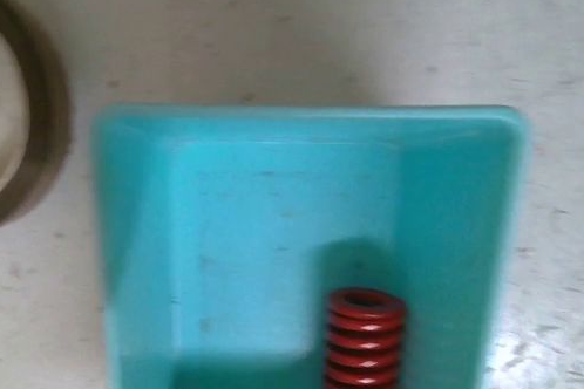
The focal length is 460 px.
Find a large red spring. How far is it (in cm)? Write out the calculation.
Pixel: (366, 318)
Endpoints: (327, 355), (398, 364)
Apparent size = sqrt((398 - 327)**2 + (364 - 355)**2) = 72 px
True size ~ 2.8 cm
Distance = focal length * true size / apparent size = 460 * 2.8 / 72 = 17.9 cm
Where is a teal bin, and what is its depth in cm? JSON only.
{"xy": [240, 215], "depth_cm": 18.5}
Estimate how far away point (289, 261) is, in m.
0.190
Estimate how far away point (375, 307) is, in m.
0.176
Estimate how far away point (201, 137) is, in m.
0.173
